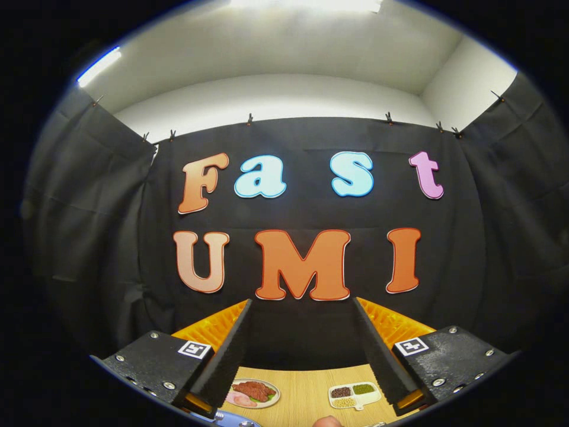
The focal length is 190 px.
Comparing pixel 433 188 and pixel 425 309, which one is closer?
pixel 425 309

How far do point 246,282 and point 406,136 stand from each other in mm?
1085

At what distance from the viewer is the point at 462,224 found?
2.002 ft

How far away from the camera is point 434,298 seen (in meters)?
0.560

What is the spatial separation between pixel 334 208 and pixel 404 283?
445 mm

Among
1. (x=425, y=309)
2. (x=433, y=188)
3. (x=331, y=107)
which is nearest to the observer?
(x=425, y=309)

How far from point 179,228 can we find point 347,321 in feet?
2.802

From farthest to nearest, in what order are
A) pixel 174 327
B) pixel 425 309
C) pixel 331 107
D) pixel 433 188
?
1. pixel 331 107
2. pixel 174 327
3. pixel 433 188
4. pixel 425 309

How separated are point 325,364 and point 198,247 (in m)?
0.798

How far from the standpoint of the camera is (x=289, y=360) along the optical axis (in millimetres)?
581

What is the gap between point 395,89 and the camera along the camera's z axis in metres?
1.255

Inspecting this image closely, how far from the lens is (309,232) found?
0.711 m

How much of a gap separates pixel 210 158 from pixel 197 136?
252mm

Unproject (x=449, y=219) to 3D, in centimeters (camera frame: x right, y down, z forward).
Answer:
(72.9, 2.2, 63.4)

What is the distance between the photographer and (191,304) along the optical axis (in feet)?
2.423

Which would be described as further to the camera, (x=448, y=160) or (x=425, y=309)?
(x=448, y=160)

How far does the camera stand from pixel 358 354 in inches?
21.47

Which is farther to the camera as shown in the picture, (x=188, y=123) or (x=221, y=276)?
(x=188, y=123)

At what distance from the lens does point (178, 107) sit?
1287 mm

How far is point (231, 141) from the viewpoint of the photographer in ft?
2.954

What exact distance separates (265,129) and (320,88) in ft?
2.768

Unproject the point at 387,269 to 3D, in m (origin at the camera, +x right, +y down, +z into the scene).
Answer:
(0.384, 0.241, 0.630)

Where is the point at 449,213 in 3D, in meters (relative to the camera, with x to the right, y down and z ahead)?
(0.736, -0.009, 0.641)
